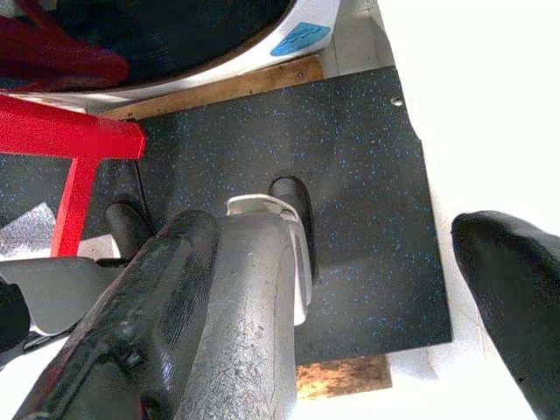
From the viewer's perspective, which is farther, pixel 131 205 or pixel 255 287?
pixel 131 205

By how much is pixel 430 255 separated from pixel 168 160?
47.4 cm

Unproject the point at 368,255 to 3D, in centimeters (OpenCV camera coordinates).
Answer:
(14.7, 8.3, 59.6)

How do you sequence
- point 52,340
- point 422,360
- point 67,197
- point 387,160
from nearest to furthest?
point 52,340, point 67,197, point 387,160, point 422,360

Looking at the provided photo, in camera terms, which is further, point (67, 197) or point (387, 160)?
point (387, 160)

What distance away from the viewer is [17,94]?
0.486 m

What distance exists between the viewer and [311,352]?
626 millimetres

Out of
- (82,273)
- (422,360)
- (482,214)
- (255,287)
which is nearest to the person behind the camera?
(482,214)

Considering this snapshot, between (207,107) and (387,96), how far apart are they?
0.971ft

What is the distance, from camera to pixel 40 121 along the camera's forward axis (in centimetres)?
41.4

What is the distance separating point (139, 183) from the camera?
0.610 m

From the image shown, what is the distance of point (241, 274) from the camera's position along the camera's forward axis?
0.134 metres

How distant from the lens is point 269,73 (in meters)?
0.638

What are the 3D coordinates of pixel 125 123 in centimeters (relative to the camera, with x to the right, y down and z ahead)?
(-25.8, -13.5, 57.3)

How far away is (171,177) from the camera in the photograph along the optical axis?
1.983 feet

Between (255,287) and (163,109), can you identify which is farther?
(163,109)

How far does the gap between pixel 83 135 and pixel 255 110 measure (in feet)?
0.847

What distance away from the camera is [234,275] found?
0.436 ft

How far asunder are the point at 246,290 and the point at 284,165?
1.553 feet

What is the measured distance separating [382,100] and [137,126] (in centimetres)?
41.1

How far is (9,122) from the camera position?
380 millimetres

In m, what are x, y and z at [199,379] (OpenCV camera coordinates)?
(-0.022, 0.046, 0.093)

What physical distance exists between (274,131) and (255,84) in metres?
0.121
